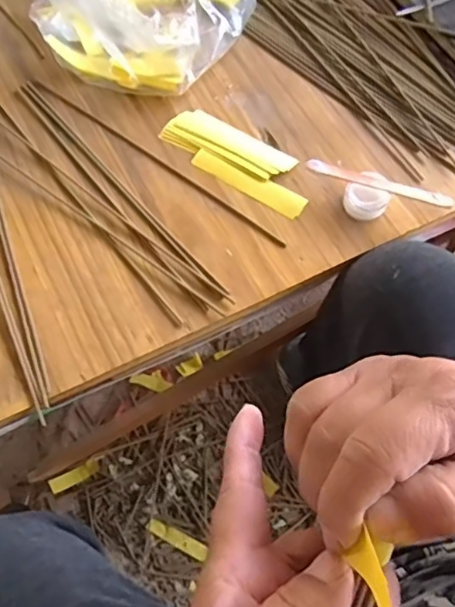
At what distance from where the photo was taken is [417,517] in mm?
186

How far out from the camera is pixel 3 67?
0.57 metres

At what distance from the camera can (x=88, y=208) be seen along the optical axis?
49.1 cm

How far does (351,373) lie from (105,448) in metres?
0.66

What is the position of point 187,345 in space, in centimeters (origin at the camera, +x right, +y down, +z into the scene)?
(-3.3, 3.4, 45.2)

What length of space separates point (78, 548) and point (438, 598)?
0.859ft

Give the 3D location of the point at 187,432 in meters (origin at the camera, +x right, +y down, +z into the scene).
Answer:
(-0.061, 0.192, 0.831)

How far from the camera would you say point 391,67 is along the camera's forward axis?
1.807 feet

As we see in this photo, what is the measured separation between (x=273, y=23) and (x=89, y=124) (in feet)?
0.75

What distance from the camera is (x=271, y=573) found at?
20.6cm

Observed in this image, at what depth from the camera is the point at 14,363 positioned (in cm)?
42.8

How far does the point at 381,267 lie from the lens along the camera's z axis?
0.44 metres

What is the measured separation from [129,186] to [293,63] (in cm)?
22.2

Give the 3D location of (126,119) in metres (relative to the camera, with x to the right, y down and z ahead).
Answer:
(-0.100, -0.181, 0.535)

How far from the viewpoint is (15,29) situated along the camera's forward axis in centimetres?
59.1

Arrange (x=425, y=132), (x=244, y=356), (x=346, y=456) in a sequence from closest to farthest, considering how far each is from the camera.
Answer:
(x=346, y=456) < (x=425, y=132) < (x=244, y=356)

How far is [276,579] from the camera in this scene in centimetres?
20.6

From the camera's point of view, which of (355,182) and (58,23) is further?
(58,23)

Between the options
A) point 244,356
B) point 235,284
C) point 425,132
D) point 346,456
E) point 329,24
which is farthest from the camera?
point 244,356

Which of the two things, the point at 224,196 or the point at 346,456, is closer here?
the point at 346,456

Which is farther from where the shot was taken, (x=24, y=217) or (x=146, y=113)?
(x=146, y=113)

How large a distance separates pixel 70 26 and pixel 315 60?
0.25 metres

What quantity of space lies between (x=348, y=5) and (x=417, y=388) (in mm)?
538
